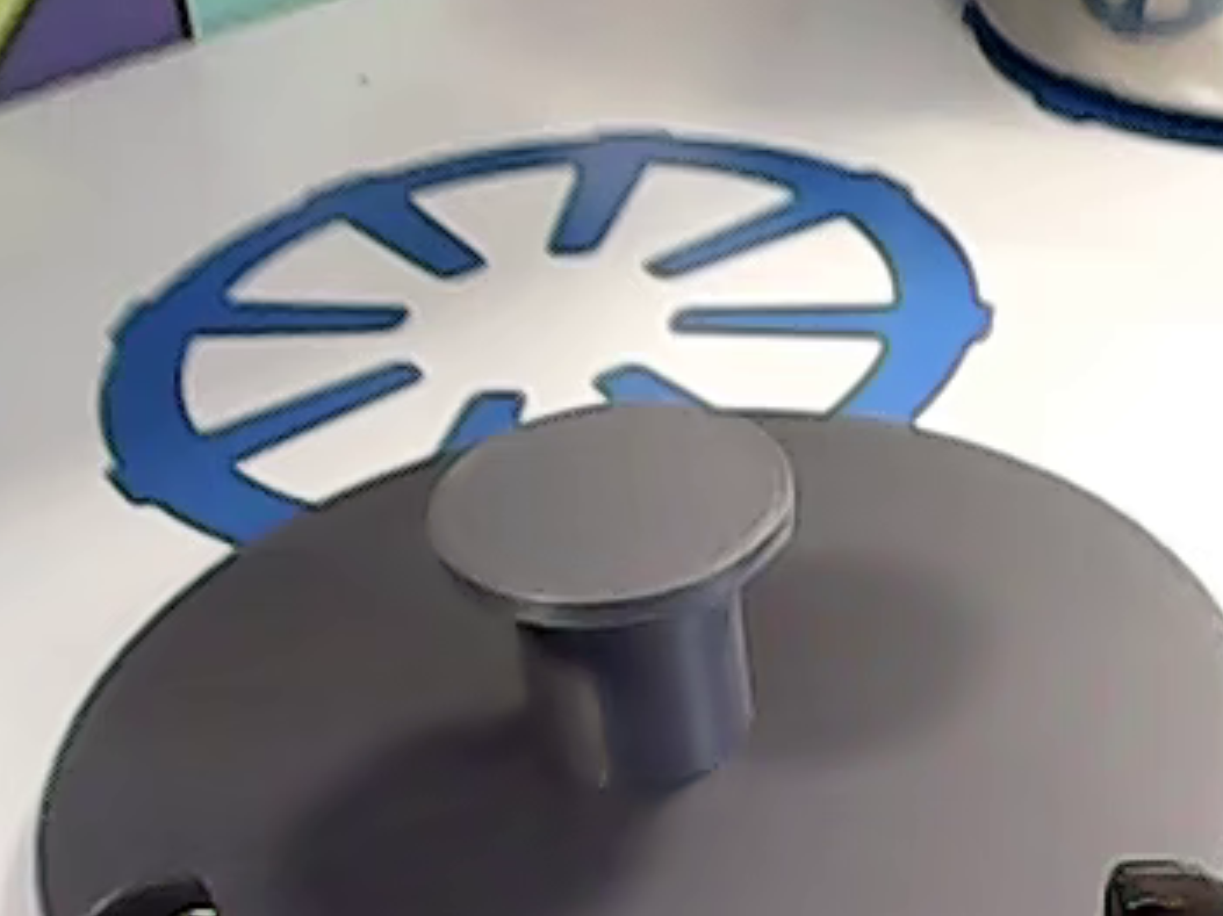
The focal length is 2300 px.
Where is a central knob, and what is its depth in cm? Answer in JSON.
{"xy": [614, 524], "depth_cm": 16.1}
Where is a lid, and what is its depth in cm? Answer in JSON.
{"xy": [858, 705], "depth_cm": 17.6}
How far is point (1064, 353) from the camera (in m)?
0.23
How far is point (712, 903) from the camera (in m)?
0.16
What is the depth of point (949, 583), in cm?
19.0
